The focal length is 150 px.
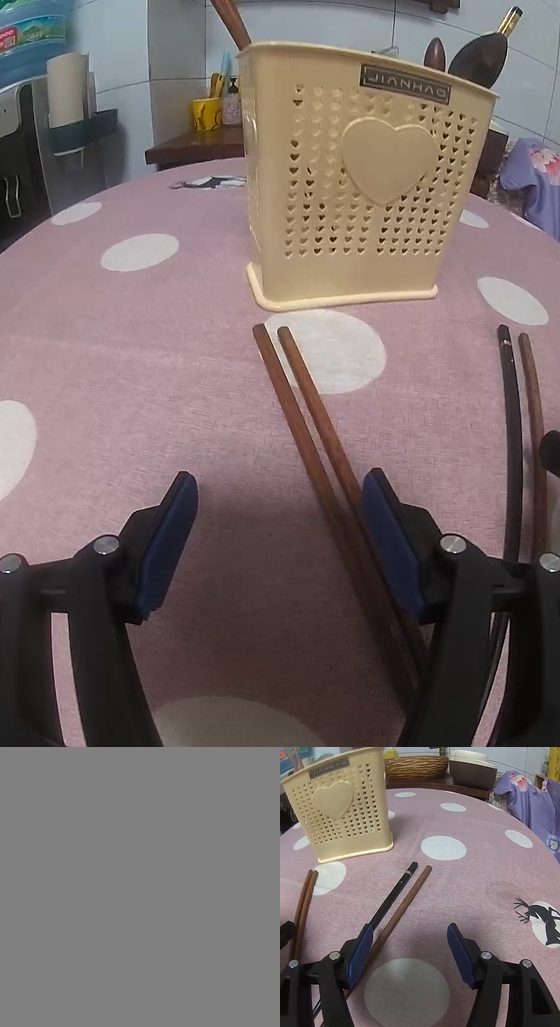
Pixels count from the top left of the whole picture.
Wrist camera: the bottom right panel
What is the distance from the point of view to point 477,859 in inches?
8.14

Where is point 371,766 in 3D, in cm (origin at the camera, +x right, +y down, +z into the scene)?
(-5.1, -13.5, 12.1)

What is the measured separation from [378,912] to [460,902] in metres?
0.088

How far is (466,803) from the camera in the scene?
378mm

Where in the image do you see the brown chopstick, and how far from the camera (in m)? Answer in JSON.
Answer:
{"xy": [406, 901], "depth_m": 0.159}

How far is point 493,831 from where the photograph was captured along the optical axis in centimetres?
26.7

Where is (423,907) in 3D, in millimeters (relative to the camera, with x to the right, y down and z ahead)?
(4, 22, 156)

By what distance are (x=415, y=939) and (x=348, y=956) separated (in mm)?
70

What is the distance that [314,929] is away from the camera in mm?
134

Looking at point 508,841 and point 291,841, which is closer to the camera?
point 508,841

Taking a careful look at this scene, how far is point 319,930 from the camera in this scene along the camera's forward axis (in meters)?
0.134

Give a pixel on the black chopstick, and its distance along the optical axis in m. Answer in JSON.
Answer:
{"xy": [392, 896], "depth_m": 0.159}

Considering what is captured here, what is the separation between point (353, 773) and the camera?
0.122 meters

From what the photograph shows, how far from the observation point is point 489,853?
0.219 metres

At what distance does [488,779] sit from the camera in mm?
497

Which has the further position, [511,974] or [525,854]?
[525,854]

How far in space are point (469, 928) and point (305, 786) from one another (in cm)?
25.0

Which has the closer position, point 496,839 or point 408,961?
point 408,961

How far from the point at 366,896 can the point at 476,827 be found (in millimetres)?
247
